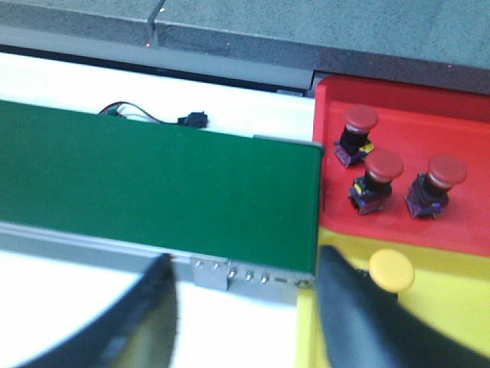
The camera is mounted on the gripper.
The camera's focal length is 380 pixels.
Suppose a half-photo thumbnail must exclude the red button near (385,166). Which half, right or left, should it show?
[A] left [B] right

A

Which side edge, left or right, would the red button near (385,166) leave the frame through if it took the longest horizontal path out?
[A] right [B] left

B

